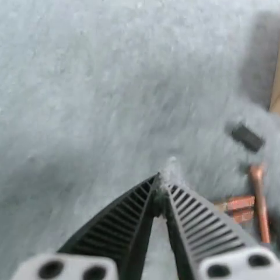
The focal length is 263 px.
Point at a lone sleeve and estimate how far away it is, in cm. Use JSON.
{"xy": [247, 136], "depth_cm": 26.7}
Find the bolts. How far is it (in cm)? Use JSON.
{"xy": [241, 203], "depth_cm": 24.1}
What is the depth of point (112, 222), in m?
0.095
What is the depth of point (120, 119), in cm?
28.5
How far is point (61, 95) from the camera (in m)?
0.297
